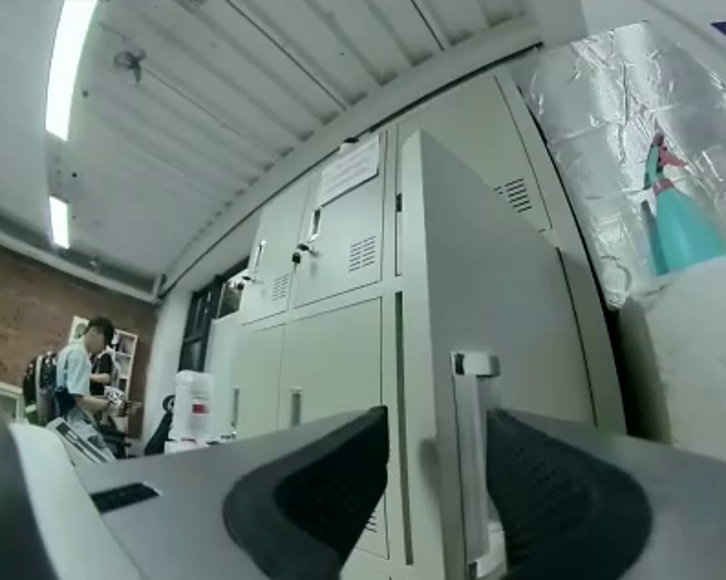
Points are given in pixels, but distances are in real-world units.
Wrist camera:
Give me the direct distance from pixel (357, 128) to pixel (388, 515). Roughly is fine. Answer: 1933 mm
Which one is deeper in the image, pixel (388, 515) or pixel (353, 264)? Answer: pixel (353, 264)
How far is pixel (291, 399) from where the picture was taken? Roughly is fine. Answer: 582 mm
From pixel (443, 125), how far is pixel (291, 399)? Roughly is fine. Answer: 672 mm
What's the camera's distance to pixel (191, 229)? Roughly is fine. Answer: 3290 mm
